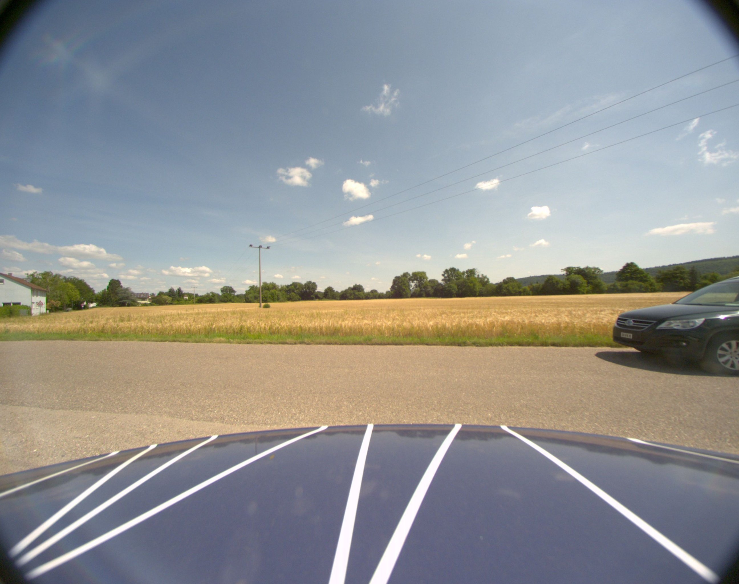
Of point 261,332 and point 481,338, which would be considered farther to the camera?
point 261,332

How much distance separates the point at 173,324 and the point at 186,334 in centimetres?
157

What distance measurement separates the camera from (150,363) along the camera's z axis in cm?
664

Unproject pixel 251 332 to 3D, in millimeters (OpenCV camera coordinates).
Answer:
(-4808, 1516, 10410)

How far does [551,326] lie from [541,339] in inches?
28.4

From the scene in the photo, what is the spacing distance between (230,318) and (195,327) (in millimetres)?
3580

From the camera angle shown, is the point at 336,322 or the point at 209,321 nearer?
the point at 336,322

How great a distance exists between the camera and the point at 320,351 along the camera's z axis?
7641mm

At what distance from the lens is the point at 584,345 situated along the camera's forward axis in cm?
697

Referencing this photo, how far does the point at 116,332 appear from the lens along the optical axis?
40.9 ft

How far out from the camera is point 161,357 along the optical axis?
24.0ft

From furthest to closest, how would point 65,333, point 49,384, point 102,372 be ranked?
1. point 65,333
2. point 102,372
3. point 49,384

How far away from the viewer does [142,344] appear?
32.3ft

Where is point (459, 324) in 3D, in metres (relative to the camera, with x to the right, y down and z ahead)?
(3.14, 1.06, 9.23)

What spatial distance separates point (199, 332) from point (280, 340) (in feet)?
15.5

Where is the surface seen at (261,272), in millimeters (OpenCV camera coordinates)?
(-21809, -4483, 51591)

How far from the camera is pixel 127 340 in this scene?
34.4 ft

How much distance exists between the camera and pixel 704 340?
178 inches

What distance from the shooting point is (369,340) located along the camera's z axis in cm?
810

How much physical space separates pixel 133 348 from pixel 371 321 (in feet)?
27.7

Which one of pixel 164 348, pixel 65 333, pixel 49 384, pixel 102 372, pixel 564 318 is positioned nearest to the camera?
pixel 49 384

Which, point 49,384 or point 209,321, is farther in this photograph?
point 209,321

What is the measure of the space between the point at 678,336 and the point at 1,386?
13.3m
